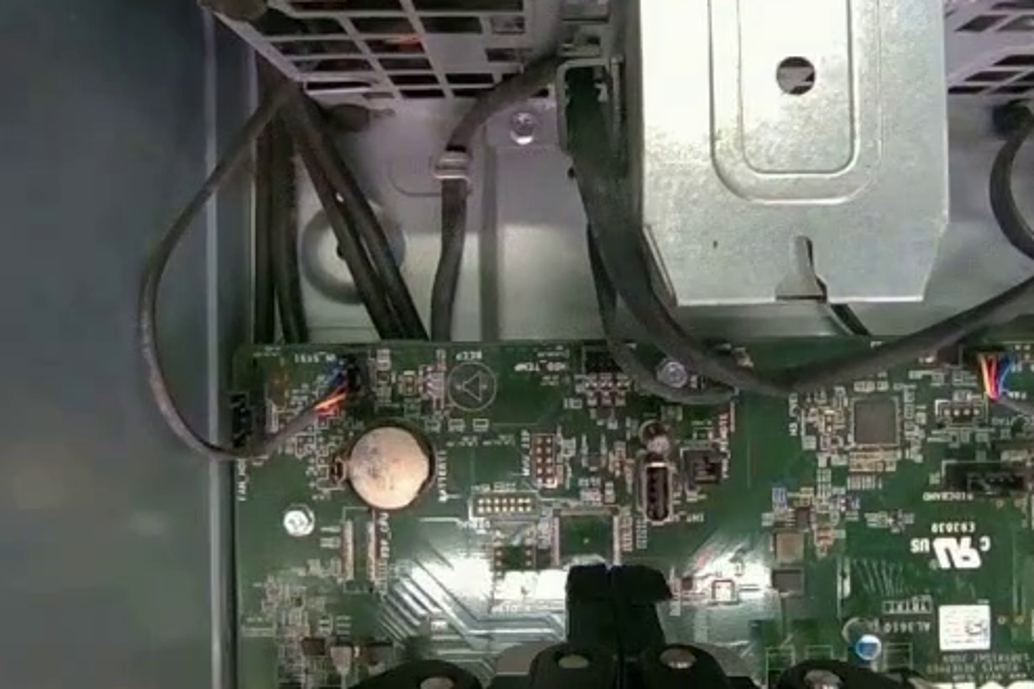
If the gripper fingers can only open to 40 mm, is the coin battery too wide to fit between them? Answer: No.
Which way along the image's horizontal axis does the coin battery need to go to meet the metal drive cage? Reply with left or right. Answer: Right.
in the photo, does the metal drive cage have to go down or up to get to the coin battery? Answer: Down.
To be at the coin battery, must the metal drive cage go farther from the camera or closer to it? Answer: Farther.
